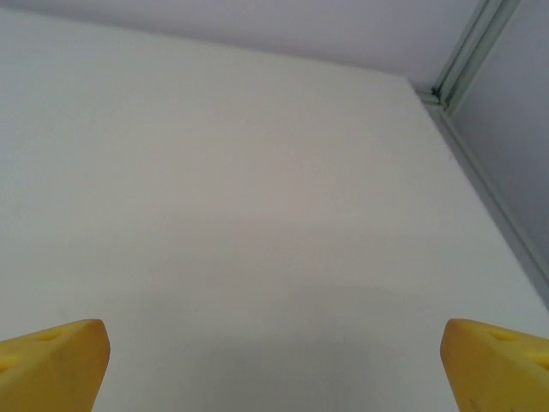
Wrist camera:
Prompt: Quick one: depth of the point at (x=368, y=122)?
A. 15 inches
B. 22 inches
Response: A. 15 inches

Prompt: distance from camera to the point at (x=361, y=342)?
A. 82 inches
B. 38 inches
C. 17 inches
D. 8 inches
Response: D. 8 inches

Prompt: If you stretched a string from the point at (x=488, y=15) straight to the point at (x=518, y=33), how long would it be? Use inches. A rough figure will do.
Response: 2 inches

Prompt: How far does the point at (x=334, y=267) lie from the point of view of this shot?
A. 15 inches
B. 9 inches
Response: B. 9 inches

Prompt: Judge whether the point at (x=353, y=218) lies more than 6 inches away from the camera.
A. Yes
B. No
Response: A. Yes

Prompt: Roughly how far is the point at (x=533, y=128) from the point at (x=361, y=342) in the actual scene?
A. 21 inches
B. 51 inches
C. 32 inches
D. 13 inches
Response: D. 13 inches

